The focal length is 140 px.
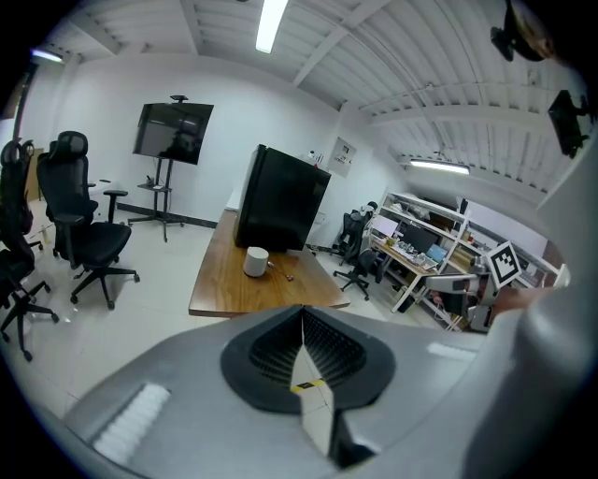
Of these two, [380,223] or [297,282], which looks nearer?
[297,282]

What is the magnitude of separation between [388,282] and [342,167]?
2.50 meters

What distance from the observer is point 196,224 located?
203.7 centimetres

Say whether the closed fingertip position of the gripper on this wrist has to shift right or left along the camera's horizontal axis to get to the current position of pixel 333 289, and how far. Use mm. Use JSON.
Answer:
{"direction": "right", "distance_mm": 142}

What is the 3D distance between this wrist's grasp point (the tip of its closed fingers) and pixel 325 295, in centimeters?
50.8

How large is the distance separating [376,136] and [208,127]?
300.7 centimetres

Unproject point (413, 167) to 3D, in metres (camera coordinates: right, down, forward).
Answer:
(3.159, -1.968, 3.093)

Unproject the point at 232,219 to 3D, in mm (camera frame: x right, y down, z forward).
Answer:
(-499, -136, 964)

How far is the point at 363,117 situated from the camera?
80.84 inches

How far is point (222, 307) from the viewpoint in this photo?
13.68 inches

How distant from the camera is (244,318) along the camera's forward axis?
0.259 feet

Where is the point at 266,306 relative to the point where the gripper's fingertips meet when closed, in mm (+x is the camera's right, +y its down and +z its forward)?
(-116, 164, 307)

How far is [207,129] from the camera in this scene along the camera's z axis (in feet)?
4.94

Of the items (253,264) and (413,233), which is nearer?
(253,264)

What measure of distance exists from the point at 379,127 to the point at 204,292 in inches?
141.72

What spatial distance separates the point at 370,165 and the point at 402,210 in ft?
4.64

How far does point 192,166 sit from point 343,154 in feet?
8.04

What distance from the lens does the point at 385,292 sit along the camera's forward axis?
2241 mm

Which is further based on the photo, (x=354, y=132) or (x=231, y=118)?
(x=354, y=132)

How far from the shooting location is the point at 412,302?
171.0 centimetres

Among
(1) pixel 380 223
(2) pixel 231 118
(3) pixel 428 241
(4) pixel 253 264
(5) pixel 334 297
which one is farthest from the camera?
(1) pixel 380 223

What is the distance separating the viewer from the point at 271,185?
1.963ft

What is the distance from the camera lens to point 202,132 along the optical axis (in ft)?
3.73

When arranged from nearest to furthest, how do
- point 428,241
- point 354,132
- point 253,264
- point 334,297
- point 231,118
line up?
point 253,264
point 334,297
point 231,118
point 428,241
point 354,132

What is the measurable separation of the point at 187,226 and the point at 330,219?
253.7cm

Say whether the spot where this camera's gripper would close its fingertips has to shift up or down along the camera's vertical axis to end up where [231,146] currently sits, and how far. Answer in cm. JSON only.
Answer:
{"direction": "up", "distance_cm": 139.9}

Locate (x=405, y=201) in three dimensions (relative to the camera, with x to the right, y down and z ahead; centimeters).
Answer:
(282.3, -97.9, 321.4)
